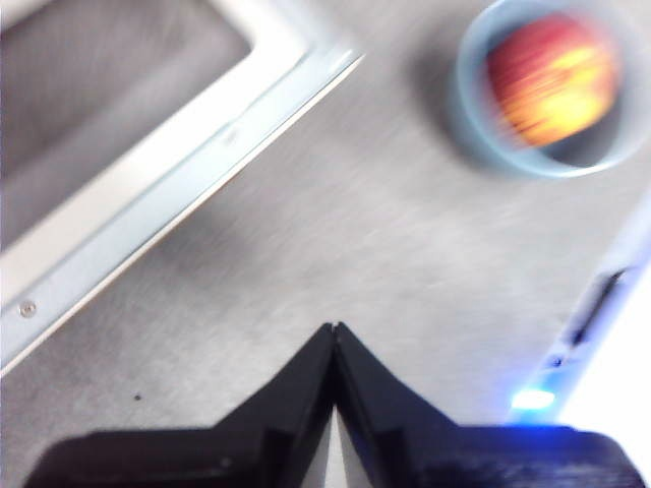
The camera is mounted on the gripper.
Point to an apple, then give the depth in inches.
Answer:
(551, 77), 10.4 in
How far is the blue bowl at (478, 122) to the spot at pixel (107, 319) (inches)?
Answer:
Around 9.6 in
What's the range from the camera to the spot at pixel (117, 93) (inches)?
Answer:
Around 11.1 in
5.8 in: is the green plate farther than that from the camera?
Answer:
Can't see any green plate
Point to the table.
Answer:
(387, 255)
